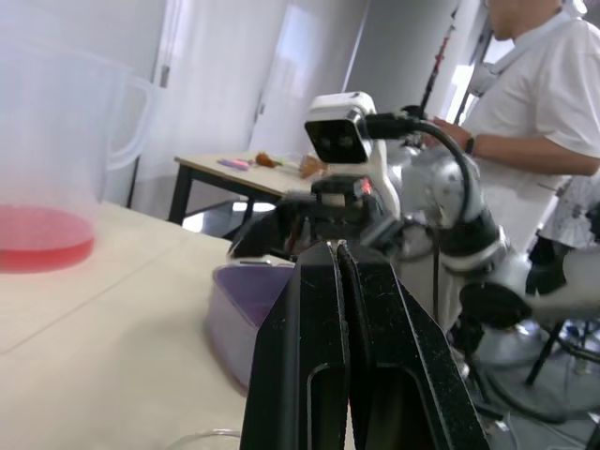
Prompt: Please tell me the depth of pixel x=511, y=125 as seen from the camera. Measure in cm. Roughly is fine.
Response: 92 cm.

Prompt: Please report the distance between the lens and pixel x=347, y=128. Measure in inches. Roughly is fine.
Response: 9 in.

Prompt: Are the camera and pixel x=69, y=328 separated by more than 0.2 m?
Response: Yes.

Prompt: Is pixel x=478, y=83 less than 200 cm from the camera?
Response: Yes.

